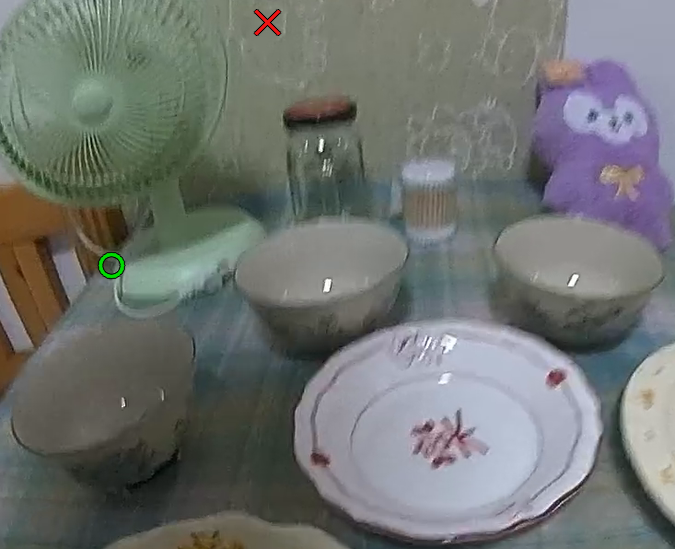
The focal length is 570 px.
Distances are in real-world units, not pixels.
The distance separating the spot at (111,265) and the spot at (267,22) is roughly 0.32m.
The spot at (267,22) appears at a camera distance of 0.60m.
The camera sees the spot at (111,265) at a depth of 0.63m.
